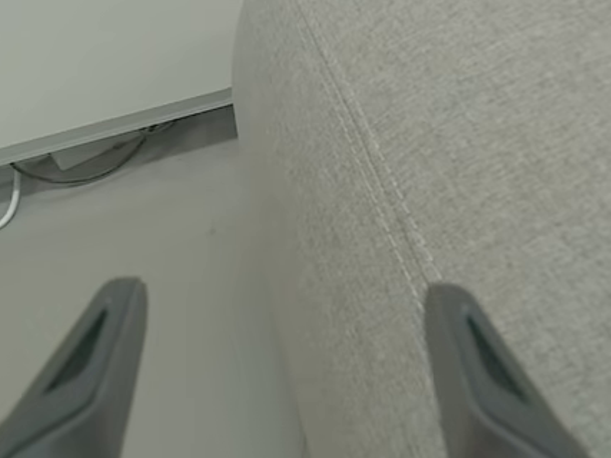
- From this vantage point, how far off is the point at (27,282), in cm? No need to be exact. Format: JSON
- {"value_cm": 69}
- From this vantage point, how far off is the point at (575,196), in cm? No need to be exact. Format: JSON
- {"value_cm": 18}
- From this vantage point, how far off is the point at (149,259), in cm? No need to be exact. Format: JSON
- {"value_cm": 69}
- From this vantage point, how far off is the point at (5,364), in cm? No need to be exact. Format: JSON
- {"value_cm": 62}
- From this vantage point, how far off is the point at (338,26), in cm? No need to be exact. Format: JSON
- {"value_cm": 29}
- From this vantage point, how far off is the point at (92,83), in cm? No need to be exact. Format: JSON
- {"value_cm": 71}
